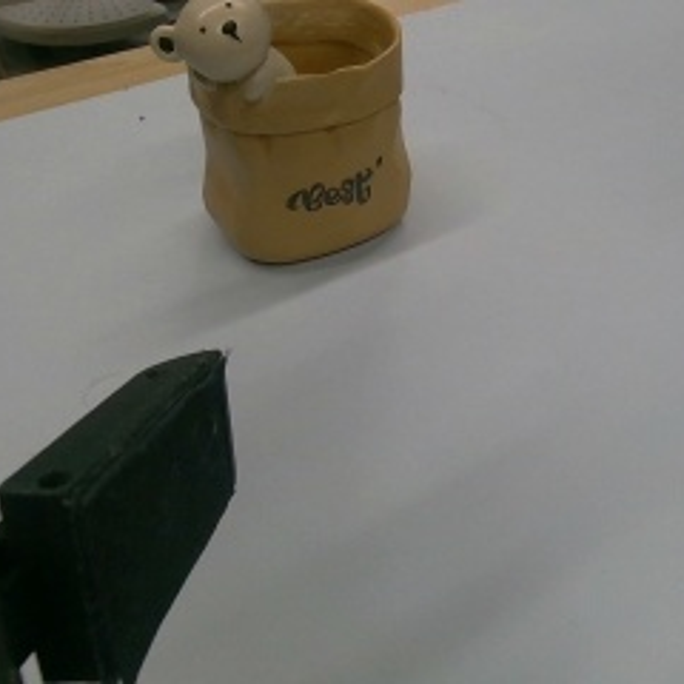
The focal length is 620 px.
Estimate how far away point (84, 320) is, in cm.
23.5
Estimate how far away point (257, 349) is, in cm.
22.6
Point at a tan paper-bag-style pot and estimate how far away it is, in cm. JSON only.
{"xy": [306, 161], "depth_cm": 21.7}
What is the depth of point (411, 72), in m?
0.36
